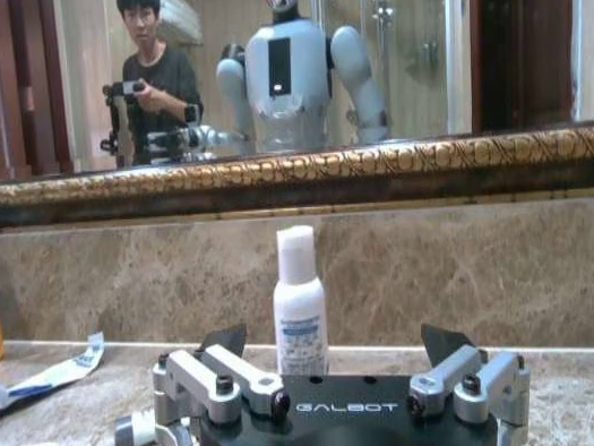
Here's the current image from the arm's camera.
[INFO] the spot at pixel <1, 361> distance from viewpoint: 20.4 inches
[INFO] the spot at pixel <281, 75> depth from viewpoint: 46.5 inches
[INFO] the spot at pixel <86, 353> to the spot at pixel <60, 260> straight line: 4.4 inches
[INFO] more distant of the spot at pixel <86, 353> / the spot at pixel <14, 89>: The spot at pixel <14, 89>
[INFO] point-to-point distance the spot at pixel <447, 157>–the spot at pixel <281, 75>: 34.8 inches
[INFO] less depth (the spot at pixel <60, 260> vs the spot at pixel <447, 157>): The spot at pixel <447, 157>
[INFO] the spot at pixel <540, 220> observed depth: 14.7 inches
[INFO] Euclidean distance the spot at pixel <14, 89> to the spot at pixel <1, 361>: 83.5 inches
